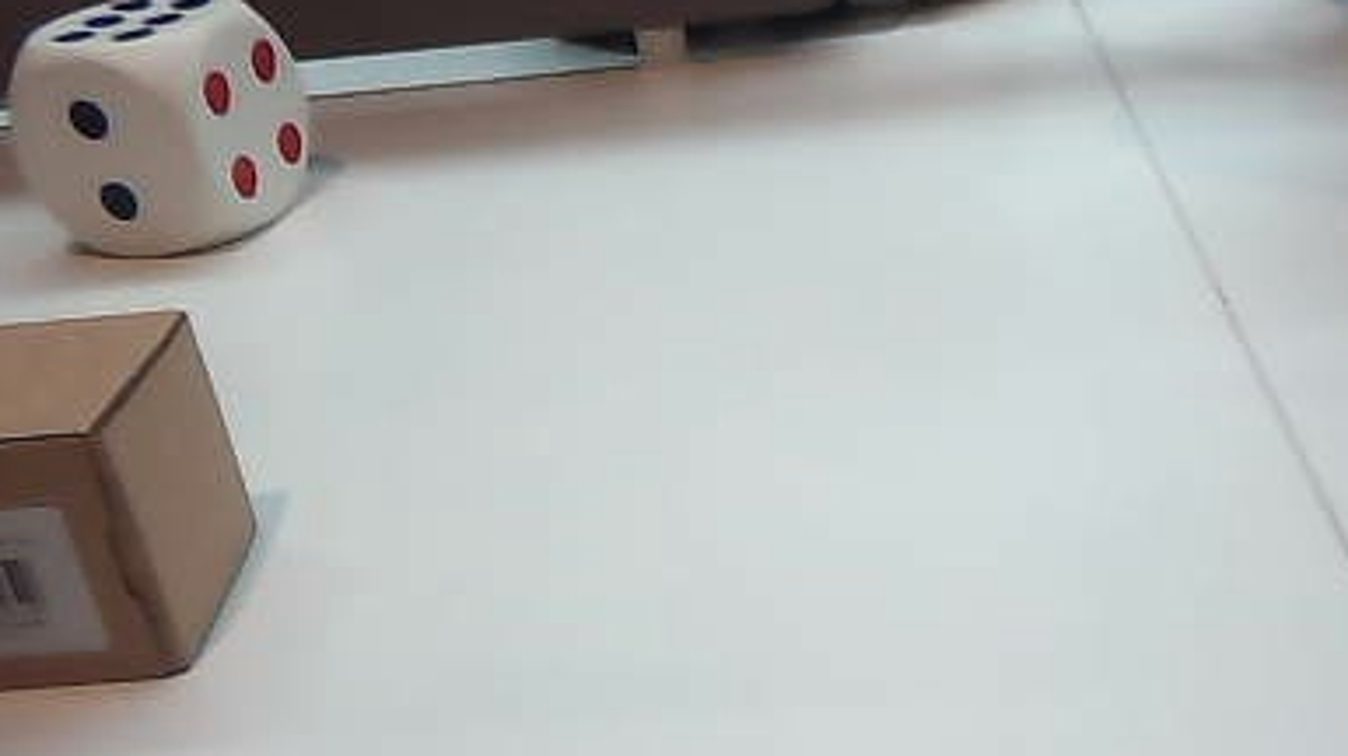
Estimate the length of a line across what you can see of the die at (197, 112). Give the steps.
Physical size ≈ 10.9 cm
Opposite edges: (18, 164), (300, 83)
Apparent size = √((300 - 18)² + (164 - 83)²) = 293 px
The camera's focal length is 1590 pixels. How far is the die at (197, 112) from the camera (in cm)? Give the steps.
Depth = focal length · physical size / apparent size = 1590 · 10.9 / 293 = 59.2 cm
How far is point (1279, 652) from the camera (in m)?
0.350
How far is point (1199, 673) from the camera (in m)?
0.347
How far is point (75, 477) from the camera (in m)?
0.355
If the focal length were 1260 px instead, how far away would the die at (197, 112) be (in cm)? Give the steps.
Depth = focal length · physical size / apparent size = 1260 · 10.9 / 293 = 46.9 cm
